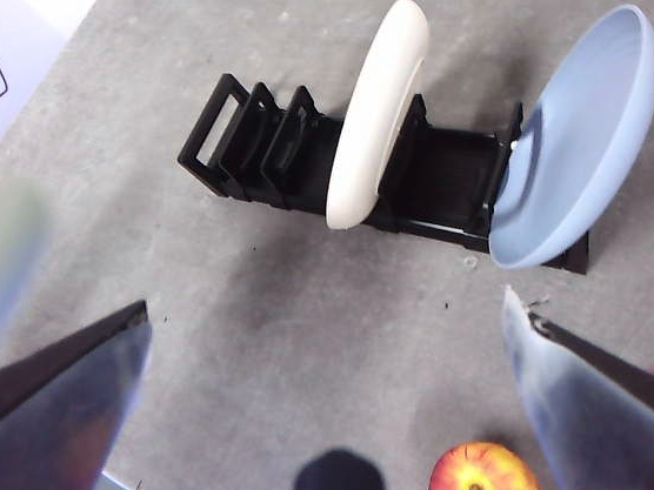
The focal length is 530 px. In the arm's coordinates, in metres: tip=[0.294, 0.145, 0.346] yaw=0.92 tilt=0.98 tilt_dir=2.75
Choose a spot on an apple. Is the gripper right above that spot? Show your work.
Apple: pixel (484, 472)
Where the gripper would land: (470, 463)
Offset right in the image ≈ 0.008 m
Offset up in the image ≈ -0.005 m
Image right, in the arm's axes = (cos(yaw), sin(yaw)) = (cos(0.92), sin(0.92)) = (0.606, 0.796)
Image up, in the arm's axes = (-sin(yaw), cos(yaw)) = (-0.796, 0.606)
Move = offset right × image right + offset up × image up = 0.008 × (0.606, 0.796) + (-0.005) × (-0.796, 0.606) = (0.009, 0.003) m
Target = tip + move = (0.294, 0.145) + (0.009, 0.003) = (0.303, 0.148) m
Length of the move = √(0.009² + 0.003²) = 0.009 m
Lined up (within 0.02 m)? 0.009 < 0.02, so yes
